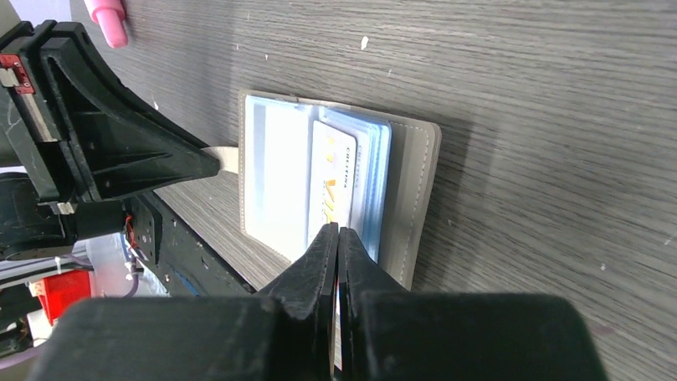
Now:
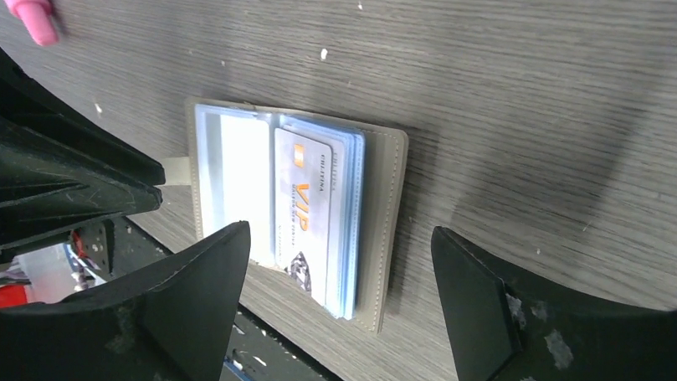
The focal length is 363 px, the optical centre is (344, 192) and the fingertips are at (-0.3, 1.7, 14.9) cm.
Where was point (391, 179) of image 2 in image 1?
[419, 175]
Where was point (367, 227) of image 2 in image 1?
[392, 226]
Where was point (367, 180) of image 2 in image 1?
[395, 176]
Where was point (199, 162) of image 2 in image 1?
[246, 152]
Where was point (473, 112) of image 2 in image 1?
[526, 100]
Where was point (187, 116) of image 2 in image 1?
[237, 109]
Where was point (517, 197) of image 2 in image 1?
[578, 200]
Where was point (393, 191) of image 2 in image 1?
[421, 187]
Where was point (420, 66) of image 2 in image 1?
[467, 50]
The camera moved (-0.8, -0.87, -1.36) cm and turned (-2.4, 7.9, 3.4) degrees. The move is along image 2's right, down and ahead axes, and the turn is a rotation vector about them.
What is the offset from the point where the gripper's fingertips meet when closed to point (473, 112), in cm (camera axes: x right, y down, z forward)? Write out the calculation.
In image 1: (526, 100)
Lens distortion: small
With the camera's turn undone = (526, 100) rotated by (2.4, -7.9, -3.4) degrees = (463, 80)
Parallax in y = 80 − 112 = -32 px
Pixels from centre = 80 − 192 = -112 px
Depth = (focal length × move down − pixels from centre × move ahead) / parallax = (363 × (-0.87) − (-112) × (-1.36)) / (-32) = (-315.81 − 152.32) / (-32) = -468.13 / (-32) = 14.6 cm
Right of the camera = (x − centre x) × depth / focal length = (473 − 344) × 14.6 / 363 = 5.2 cm
Down from the camera = (y − centre y) × depth / focal length = (112 − 192) × 14.6 / 363 = -3.2 cm
Offset = (right, down, depth) − fingertips = (5.2, -3.2, 14.6) − (-0.3, 1.7, 14.9) = (5.5, -4.9, -0.3) cm
Between the fingers? no
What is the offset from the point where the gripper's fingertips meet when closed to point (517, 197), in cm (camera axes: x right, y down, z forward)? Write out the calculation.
In image 1: (578, 200)
Lens distortion: small
With the camera's turn undone = (578, 200) rotated by (2.4, -7.9, -3.4) degrees = (512, 173)
Parallax in y = 173 − 197 = -24 px
Pixels from centre = 173 − 192 = -19 px
Depth = (focal length × move down − pixels from centre × move ahead) / parallax = (363 × (-0.87) − (-19) × (-1.36)) / (-24) = (-315.81 − 25.84) / (-24) = -341.65 / (-24) = 14.2 cm
Right of the camera = (x − centre x) × depth / focal length = (517 − 344) × 14.2 / 363 = 6.8 cm
Down from the camera = (y − centre y) × depth / focal length = (197 − 192) × 14.2 / 363 = 0.2 cm
Offset = (right, down, depth) − fingertips = (6.8, 0.2, 14.2) − (-0.3, 1.7, 14.9) = (7.1, -1.5, -0.7) cm
Between the fingers? no
